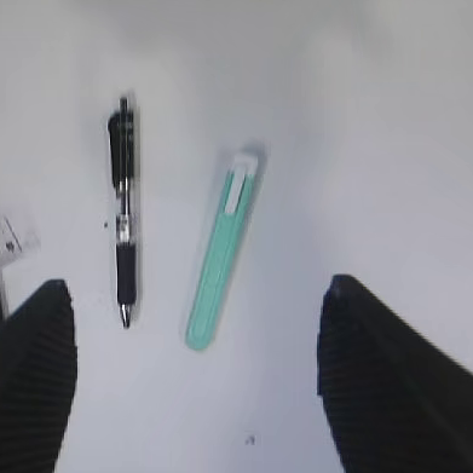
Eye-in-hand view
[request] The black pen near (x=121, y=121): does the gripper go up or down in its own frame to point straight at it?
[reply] Down
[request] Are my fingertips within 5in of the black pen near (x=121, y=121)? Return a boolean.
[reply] False
